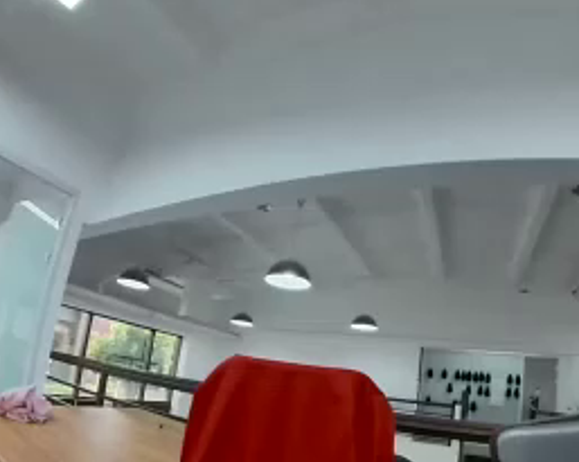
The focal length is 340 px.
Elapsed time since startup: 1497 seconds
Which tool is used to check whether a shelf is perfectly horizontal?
A spirit level
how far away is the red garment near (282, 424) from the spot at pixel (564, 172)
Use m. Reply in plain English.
As the crow flies, the spot at pixel (564, 172) to the red garment near (282, 424) is 1.76 metres.
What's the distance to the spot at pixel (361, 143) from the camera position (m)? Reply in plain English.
The camera sees the spot at pixel (361, 143) at a depth of 1.93 metres.
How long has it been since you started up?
1497 seconds
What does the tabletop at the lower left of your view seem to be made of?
It seems to be made of wood or a wood-look material.
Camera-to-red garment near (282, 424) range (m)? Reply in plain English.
From the viewpoint of this photo, the red garment near (282, 424) is 0.51 metres away.
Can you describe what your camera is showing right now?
I see a bright indoor space with a white ceiling, dome-shaped hanging lamps, a large red fabric-like item in front of me, part of a wooden table with something pink on it, and windows and a railing in the background.
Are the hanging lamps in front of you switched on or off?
The hanging lamps appear to be switched on.
